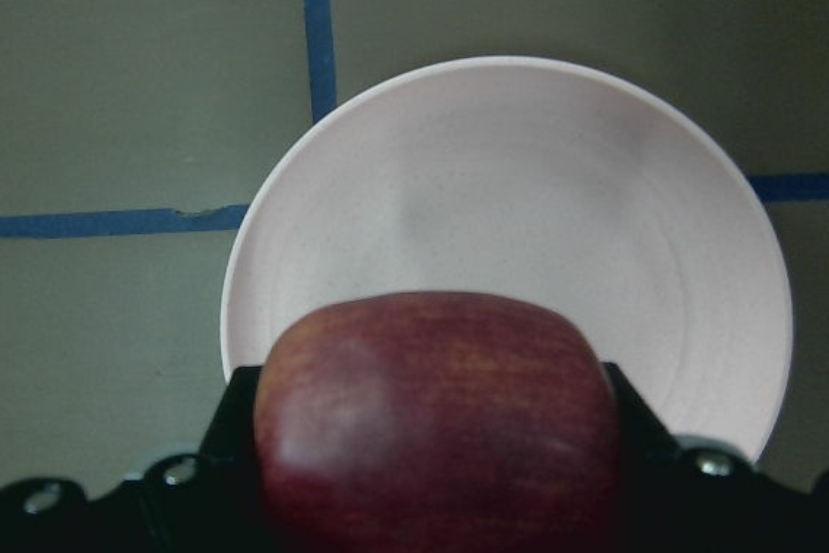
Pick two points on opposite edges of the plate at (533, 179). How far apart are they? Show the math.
Real size ≈ 18.3 cm
Edges: (256, 197), (787, 279)
Apparent size = √((787 − 256)² + (279 − 197)²) = 537 px
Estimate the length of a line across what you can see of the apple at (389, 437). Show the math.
Real size ≈ 6.6 cm
Edges: (255, 437), (618, 437)
Apparent size = 618 − 255 = 363 px
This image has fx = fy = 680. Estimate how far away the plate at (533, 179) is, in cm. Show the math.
Depth = focal length × real size ÷ apparent size = 680 × 18.3 ÷ 537 = 23.2 cm
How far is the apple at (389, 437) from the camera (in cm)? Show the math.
Depth = focal length × real size ÷ apparent size = 680 × 6.6 ÷ 363 = 12.4 cm
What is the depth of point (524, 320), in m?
0.132
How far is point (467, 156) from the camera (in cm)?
25.1
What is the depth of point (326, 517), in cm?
11.4
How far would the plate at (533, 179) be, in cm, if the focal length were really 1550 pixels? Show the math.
Depth = focal length × real size ÷ apparent size = 1550 × 18.3 ÷ 537 = 52.8 cm
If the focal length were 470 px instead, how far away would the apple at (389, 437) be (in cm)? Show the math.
Depth = focal length × real size ÷ apparent size = 470 × 6.6 ÷ 363 = 8.5 cm
